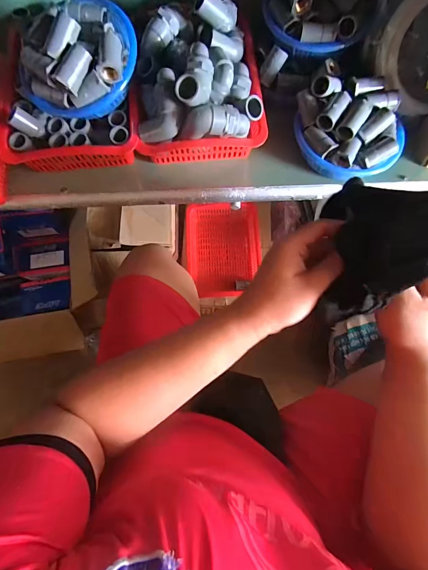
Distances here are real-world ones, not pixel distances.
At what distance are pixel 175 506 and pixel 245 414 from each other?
0.282 meters

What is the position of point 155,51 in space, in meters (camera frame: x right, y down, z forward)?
(-0.089, -0.360, 0.468)

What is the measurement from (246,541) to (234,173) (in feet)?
1.655

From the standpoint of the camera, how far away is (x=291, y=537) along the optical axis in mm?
262

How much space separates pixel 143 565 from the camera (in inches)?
6.78

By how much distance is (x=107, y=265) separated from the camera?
83.4 centimetres

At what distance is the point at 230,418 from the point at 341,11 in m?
0.643

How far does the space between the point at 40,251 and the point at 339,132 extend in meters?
0.783

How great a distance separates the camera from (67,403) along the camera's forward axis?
1.066 ft

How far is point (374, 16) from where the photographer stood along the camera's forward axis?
0.472 meters

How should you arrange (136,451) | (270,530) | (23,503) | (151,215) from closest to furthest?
1. (23,503)
2. (270,530)
3. (136,451)
4. (151,215)

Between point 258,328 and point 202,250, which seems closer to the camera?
point 258,328

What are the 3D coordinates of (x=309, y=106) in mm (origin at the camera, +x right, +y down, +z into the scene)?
(144, -271, 459)

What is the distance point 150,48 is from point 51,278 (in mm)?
628

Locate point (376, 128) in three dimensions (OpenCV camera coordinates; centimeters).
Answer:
(24.4, -23.5, 45.4)

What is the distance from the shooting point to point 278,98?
0.515 meters

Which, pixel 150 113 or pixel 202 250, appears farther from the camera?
pixel 202 250

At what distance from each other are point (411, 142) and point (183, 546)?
0.660 meters

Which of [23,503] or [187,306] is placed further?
[187,306]

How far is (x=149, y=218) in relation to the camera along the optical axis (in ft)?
2.740

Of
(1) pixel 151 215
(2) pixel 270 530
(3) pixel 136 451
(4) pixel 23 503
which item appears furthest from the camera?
(1) pixel 151 215

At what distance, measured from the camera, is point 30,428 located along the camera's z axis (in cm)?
27.7

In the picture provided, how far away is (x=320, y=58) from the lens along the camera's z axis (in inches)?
18.58
